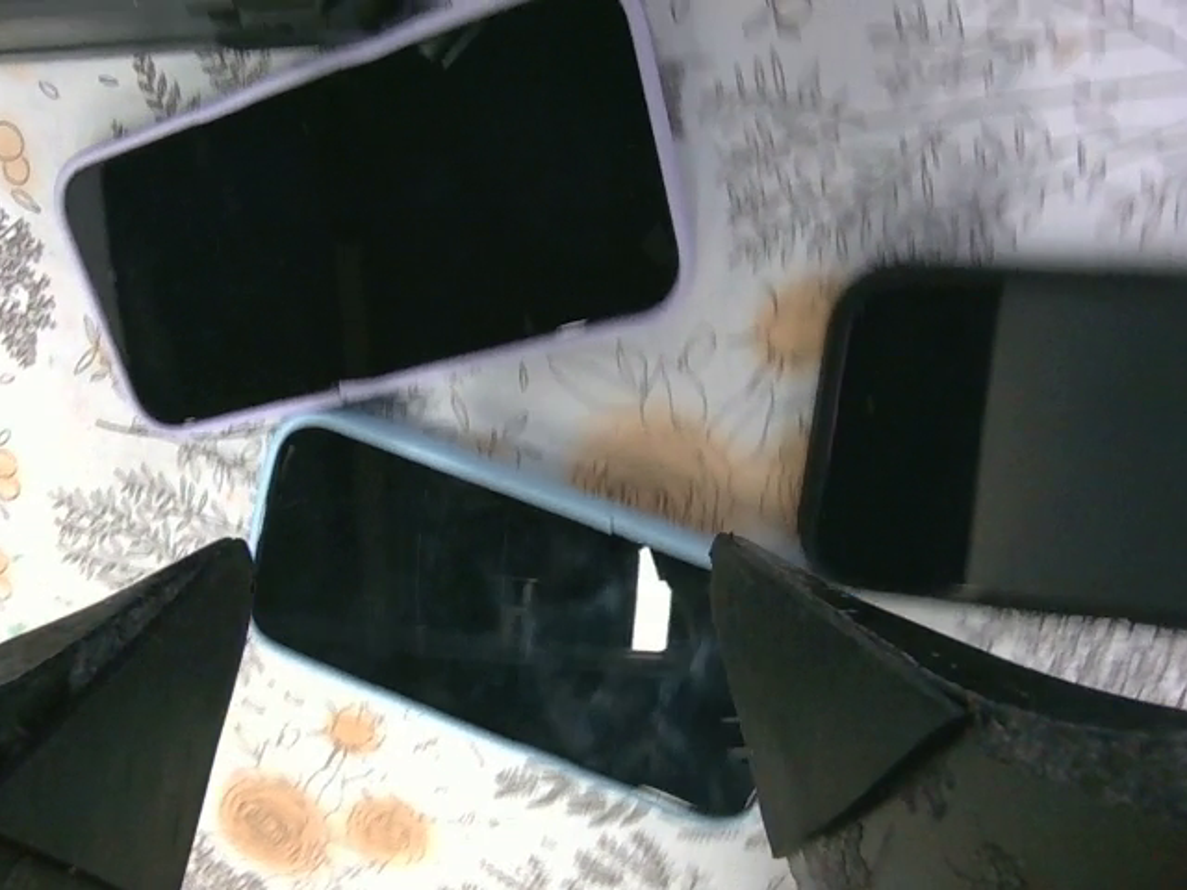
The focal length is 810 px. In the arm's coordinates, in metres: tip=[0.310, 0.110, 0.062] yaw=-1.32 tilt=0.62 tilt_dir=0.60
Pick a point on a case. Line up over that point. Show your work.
Case: at (384, 47)
Where the gripper would land: (536, 458)
Offset right in the picture ≈ -0.031 m
Offset up in the picture ≈ 0.095 m
Picture right, in the arm's axes = (cos(yaw), sin(yaw)) = (cos(-1.32), sin(-1.32)) = (0.248, -0.969)
Picture up, in the arm's axes = (-sin(yaw), cos(yaw)) = (0.969, 0.248)
Move = offset right × picture right + offset up × picture up = -0.031 × (0.248, -0.969) + 0.095 × (0.969, 0.248) = (0.084, 0.054) m
Target = tip + move = (0.310, 0.110) + (0.084, 0.054) = (0.394, 0.164) m
Length of the move = √(0.084² + 0.054²) = 0.100 m
Lined up before moving (within 0.02 m)? 0.100 ≥ 0.02, so no
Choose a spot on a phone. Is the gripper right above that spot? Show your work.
Phone: at (1033, 473)
Where the gripper would land: (536, 458)
Offset right in the picture ≈ 0.108 m
Offset up in the picture ≈ 0.007 m
Picture right, in the arm's axes = (cos(yaw), sin(yaw)) = (cos(-1.32), sin(-1.32)) = (0.248, -0.969)
Picture up, in the arm's axes = (-sin(yaw), cos(yaw)) = (0.969, 0.248)
Move = offset right × picture right + offset up × picture up = 0.108 × (0.248, -0.969) + 0.007 × (0.969, 0.248) = (0.034, -0.103) m
Target = tip + move = (0.310, 0.110) + (0.034, -0.103) = (0.344, 0.007) m
Length of the move = √(0.034² + (-0.103)²) = 0.108 m
Lined up (within 0.02 m)? 0.108 ≥ 0.02, so no
